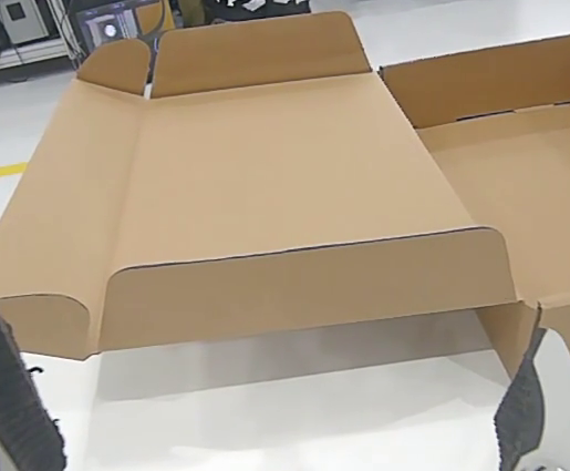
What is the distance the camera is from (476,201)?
45.6 cm

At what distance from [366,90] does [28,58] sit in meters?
3.07

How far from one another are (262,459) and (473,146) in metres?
0.38

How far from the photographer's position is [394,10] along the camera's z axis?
3.26 metres

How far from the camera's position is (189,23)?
311.2 cm

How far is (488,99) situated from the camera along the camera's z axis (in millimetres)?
563

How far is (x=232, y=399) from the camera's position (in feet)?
1.01

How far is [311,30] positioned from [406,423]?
345 millimetres

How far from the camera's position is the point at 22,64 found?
3.22 m

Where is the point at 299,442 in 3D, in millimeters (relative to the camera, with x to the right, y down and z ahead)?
(8, 113, 278)

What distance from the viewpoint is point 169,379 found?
32.6 cm

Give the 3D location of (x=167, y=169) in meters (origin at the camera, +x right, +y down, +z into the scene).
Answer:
(-0.082, -0.046, 0.377)

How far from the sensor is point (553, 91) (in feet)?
1.84

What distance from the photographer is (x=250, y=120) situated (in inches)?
17.12

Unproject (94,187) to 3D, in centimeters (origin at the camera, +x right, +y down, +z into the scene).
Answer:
(-12.4, -3.1, 34.7)

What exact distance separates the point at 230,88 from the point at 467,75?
0.24 meters

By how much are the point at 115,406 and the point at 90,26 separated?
287.1 cm
